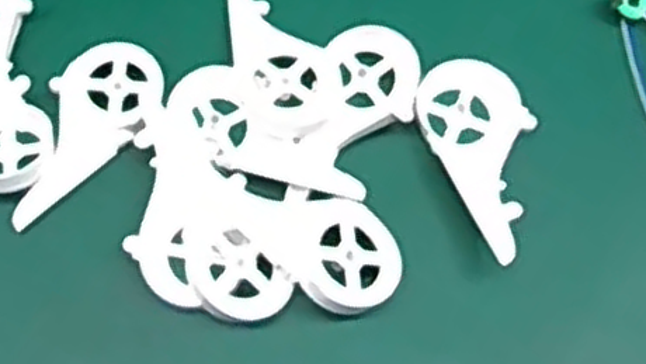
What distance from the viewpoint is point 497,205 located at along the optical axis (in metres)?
0.412

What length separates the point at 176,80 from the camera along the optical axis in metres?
0.431

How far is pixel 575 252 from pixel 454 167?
60 millimetres

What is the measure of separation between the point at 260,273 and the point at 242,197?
32 millimetres

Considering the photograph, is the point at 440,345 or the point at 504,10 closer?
the point at 440,345

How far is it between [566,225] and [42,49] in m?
0.245

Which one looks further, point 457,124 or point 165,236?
point 457,124

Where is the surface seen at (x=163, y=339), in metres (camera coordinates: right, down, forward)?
(-0.065, 0.063, 0.394)

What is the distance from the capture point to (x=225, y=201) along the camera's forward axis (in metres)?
0.401

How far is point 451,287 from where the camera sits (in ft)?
1.354

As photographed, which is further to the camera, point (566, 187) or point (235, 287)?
point (566, 187)

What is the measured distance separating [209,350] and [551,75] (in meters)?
0.199

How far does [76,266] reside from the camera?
0.401 meters

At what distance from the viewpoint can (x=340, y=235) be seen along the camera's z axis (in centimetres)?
39.9

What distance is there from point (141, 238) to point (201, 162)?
0.041m

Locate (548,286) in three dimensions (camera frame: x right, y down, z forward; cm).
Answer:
(9.1, 4.2, 41.5)

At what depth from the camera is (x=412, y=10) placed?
18.28 inches

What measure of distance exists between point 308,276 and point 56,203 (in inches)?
4.46

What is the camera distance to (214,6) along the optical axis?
45.2cm

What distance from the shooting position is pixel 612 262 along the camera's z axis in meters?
0.423

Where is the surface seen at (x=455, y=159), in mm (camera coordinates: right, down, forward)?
(56, -10, 424)
